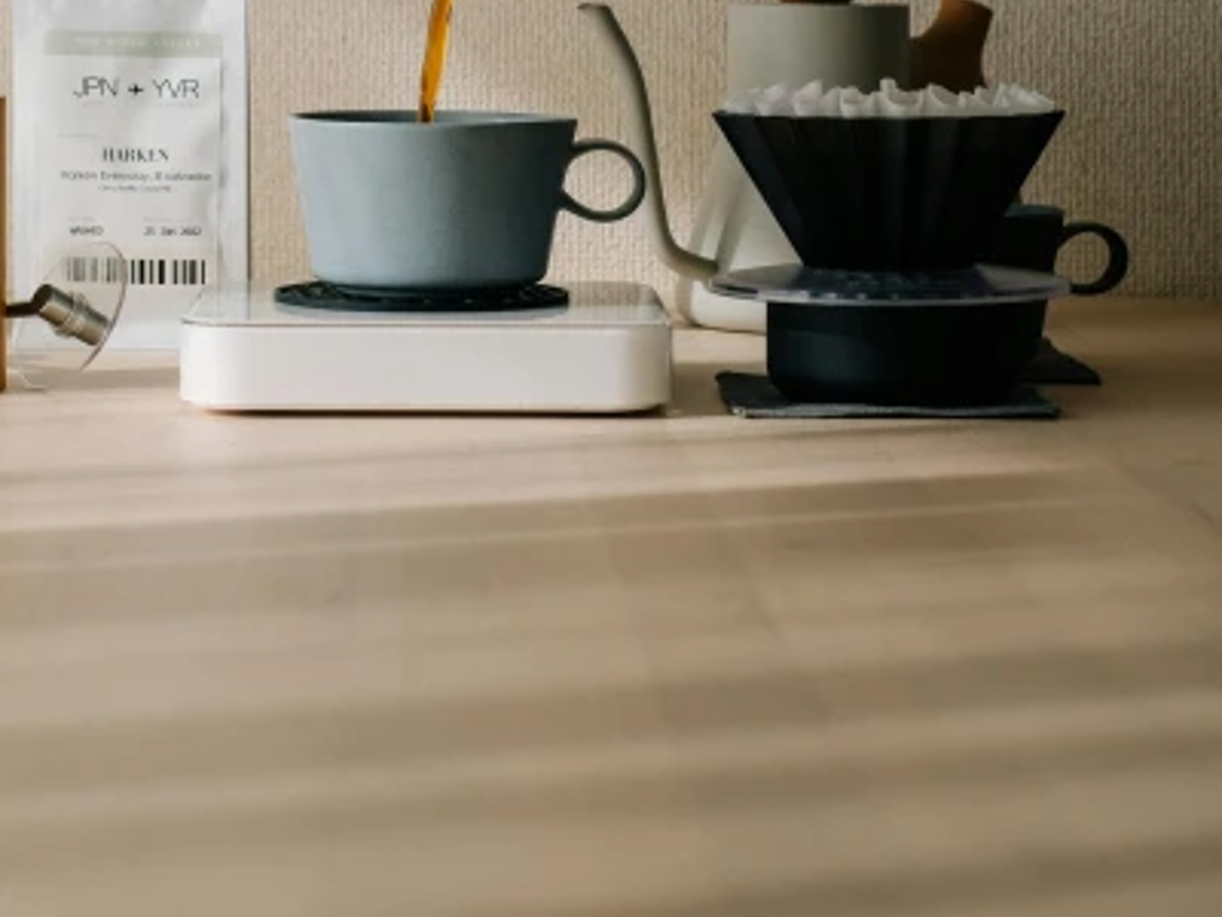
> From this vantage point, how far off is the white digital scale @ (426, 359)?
3.9 feet.
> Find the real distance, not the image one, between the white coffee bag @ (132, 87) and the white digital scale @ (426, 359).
0.7 feet.
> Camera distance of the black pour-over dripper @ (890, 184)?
4.0 feet.
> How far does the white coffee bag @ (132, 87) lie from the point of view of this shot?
4.4 feet.
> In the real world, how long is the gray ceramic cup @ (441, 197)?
0.4 feet.
